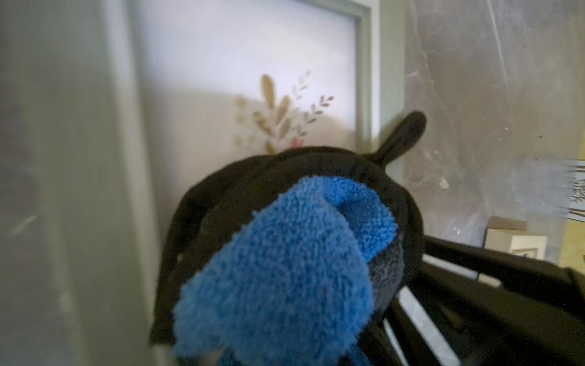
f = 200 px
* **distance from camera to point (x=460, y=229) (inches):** 7.4
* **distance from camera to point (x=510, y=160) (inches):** 8.8
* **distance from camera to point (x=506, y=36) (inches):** 7.3
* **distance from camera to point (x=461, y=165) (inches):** 6.9
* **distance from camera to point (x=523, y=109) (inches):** 8.8
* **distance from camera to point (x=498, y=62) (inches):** 7.2
